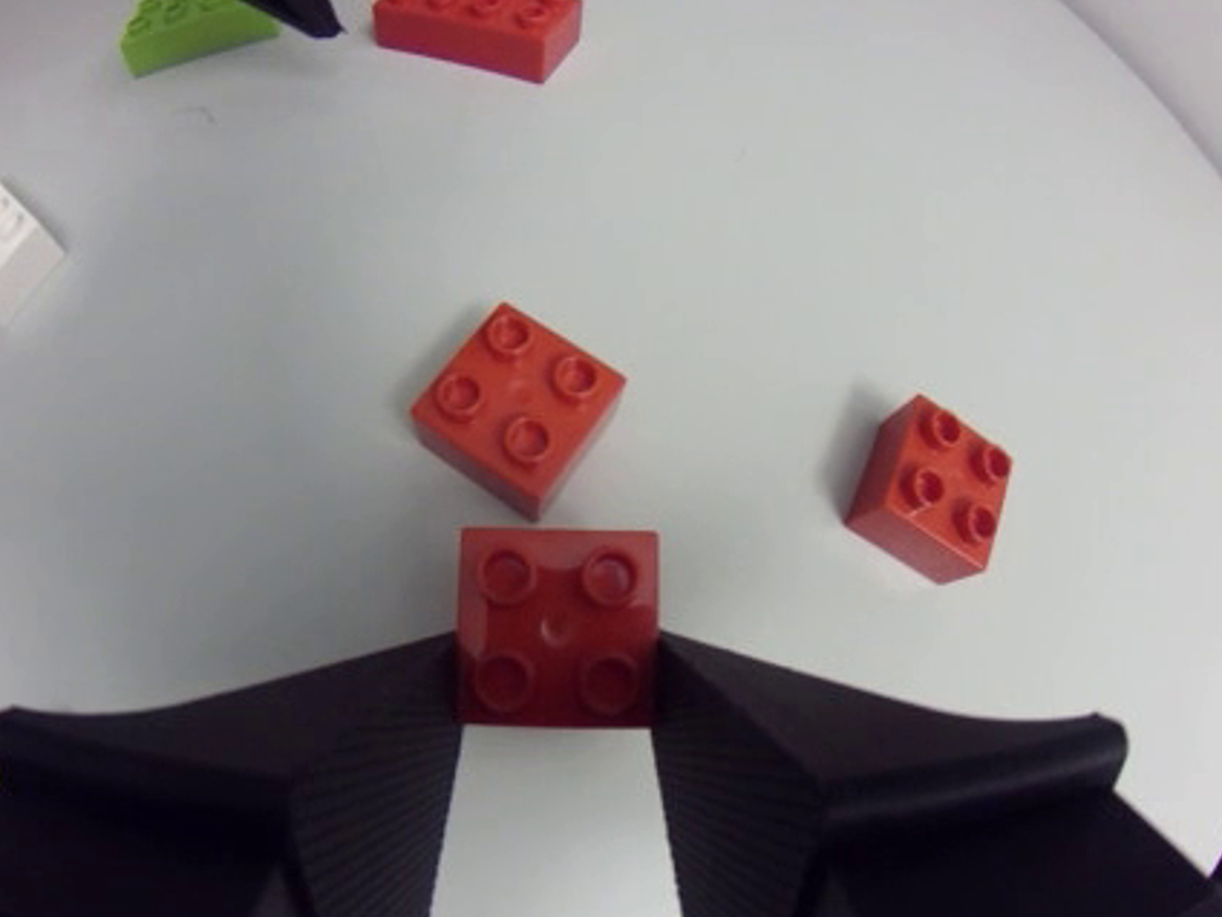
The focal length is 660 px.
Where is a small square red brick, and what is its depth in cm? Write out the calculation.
Pixel: (557, 624)
Edges: (456, 625), (658, 625)
Size in the image = 658 - 456 = 202 px
True size ≈ 3.2 cm
Depth = focal length × true size / size in the image = 660 × 3.2 / 202 = 10.5 cm
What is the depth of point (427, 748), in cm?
8.3
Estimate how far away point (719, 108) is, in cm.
18.5
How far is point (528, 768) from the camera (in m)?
0.124
